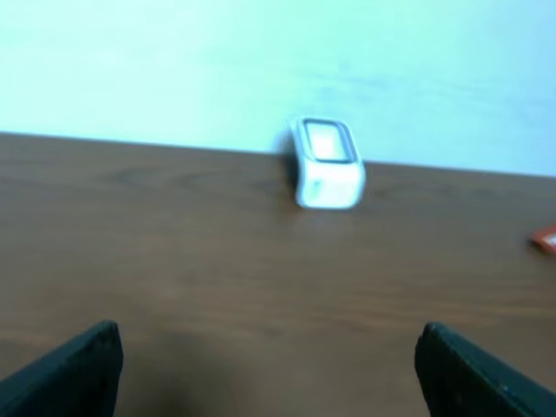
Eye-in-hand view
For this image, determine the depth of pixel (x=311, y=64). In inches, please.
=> 22.1 in
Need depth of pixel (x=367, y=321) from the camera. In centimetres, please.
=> 39.0 cm
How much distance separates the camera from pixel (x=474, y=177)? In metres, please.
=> 0.733 m
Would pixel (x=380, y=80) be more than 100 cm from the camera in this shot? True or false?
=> False
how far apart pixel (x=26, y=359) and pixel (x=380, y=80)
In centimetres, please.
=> 57.5 cm
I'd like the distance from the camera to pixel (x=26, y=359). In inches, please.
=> 11.1 in
